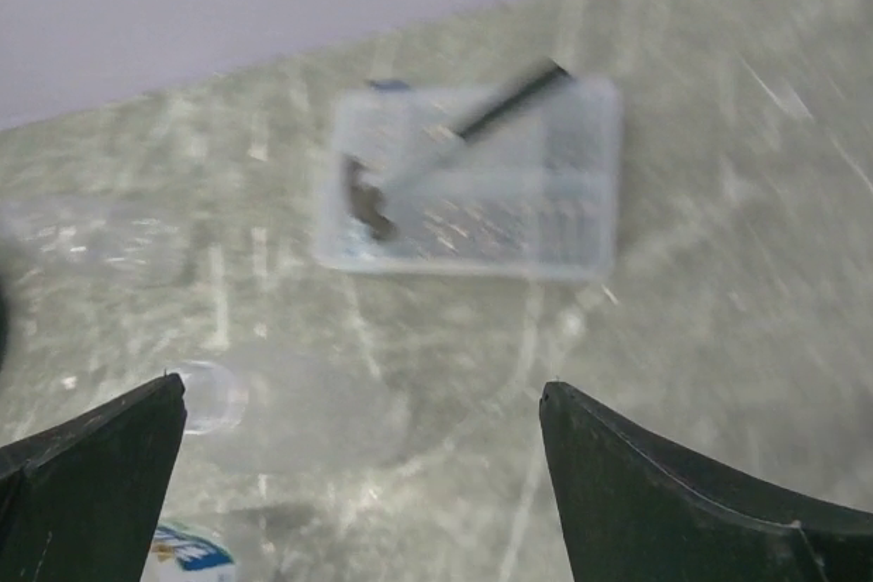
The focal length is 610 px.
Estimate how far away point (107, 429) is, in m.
0.11
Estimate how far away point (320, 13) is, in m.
0.50
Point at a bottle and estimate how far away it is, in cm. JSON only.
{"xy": [116, 238], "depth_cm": 51.5}
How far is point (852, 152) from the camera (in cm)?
38.8
